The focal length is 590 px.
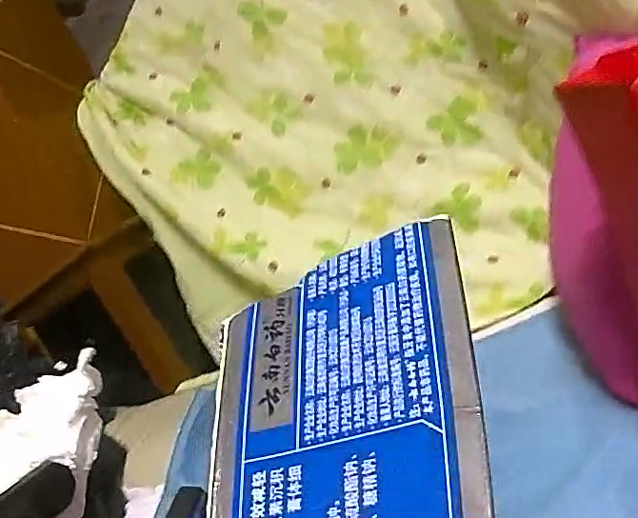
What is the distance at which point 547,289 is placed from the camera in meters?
0.929

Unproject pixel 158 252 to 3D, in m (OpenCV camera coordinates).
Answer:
(-0.389, -0.021, 1.391)

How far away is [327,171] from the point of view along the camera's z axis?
118.0cm

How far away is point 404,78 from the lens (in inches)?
43.07

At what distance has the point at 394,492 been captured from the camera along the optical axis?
0.297 ft

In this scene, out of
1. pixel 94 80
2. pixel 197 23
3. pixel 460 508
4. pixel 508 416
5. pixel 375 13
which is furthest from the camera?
pixel 94 80

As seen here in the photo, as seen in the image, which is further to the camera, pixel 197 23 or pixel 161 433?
pixel 197 23

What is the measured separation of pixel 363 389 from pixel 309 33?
3.737 ft

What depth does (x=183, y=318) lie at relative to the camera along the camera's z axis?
1392 millimetres

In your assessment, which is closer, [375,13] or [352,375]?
[352,375]

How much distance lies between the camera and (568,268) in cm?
58.6

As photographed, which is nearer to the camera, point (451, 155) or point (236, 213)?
point (451, 155)

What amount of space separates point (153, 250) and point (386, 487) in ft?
4.443

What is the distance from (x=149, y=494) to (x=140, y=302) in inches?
18.75

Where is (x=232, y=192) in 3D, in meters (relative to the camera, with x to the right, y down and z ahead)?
(-0.183, -0.143, 1.243)

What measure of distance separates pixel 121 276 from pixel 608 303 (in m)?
1.040

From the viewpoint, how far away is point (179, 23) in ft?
4.046

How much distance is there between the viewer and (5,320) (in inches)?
52.19

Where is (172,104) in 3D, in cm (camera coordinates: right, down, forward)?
(-32.6, -35.6, 126.7)

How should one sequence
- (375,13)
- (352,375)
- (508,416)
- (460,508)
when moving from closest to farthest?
(460,508), (352,375), (508,416), (375,13)

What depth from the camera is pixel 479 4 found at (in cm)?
84.5

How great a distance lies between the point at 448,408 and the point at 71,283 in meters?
1.295

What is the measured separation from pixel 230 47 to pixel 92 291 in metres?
0.623
